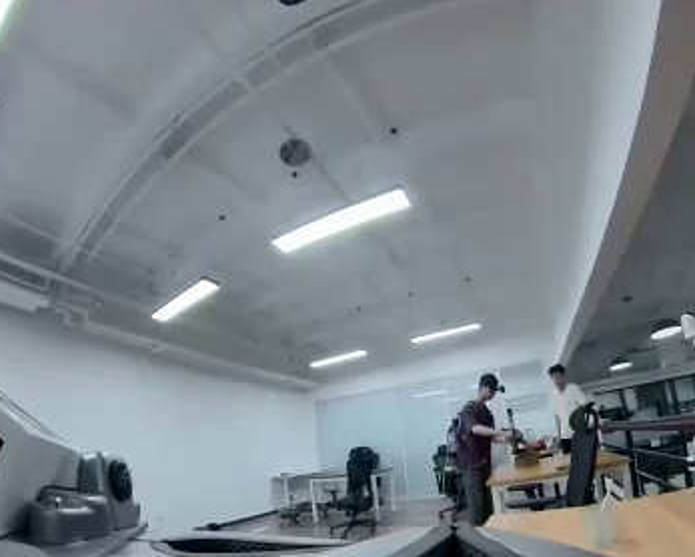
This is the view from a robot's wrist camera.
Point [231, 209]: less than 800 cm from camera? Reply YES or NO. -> YES
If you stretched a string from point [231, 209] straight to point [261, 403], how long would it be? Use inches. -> 149.8 in
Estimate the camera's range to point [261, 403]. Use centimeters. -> 571.5 cm
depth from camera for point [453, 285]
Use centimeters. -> 471.3 cm
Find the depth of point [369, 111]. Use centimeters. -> 250.2 cm
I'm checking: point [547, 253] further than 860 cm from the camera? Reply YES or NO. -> NO
